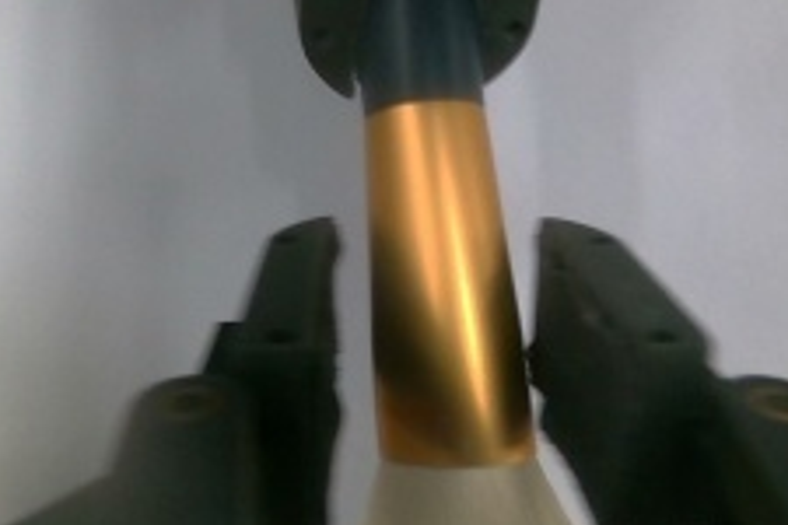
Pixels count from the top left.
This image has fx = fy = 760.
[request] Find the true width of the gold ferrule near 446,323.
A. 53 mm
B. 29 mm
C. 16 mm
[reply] C
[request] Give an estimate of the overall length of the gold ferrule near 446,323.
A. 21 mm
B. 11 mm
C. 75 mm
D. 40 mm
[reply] D
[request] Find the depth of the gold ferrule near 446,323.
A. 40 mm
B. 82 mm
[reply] B
